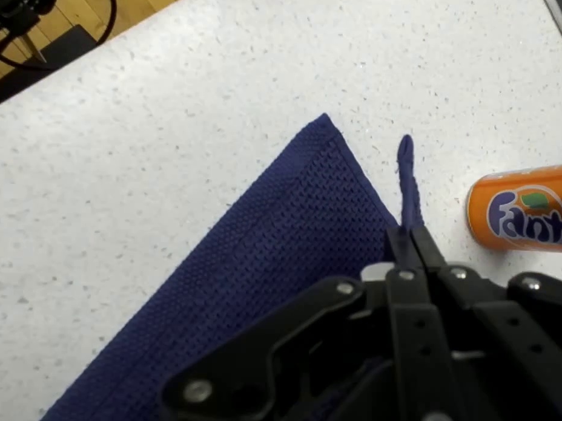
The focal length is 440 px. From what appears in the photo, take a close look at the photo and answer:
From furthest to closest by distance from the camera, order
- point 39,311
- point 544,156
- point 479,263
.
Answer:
1. point 544,156
2. point 479,263
3. point 39,311

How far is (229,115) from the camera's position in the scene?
25.2 centimetres

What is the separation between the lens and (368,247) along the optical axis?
279 millimetres

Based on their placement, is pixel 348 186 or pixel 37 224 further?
pixel 348 186

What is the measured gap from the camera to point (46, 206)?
0.719 ft

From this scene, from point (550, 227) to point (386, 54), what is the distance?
0.153m

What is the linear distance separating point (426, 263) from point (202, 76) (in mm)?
169

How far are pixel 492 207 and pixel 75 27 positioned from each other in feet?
3.123

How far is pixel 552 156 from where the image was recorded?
35.1 centimetres

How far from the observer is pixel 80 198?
224 millimetres

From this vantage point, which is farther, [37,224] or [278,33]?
[278,33]

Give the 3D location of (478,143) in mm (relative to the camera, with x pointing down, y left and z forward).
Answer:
(-51, -149, 320)

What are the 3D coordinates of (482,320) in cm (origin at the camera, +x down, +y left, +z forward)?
(2.5, -4.5, 9.5)

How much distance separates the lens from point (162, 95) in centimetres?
23.9

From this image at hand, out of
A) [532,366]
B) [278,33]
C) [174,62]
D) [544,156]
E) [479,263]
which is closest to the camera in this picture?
[532,366]

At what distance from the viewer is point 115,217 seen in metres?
0.230

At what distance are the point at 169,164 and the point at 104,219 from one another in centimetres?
4.2

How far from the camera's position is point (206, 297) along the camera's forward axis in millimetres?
243

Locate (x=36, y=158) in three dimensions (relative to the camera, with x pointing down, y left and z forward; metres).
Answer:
(-0.024, 0.113, 0.218)

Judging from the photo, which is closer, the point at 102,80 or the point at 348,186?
the point at 102,80

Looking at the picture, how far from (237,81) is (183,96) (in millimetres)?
32

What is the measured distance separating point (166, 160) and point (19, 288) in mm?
88

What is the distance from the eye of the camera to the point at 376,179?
11.28 inches
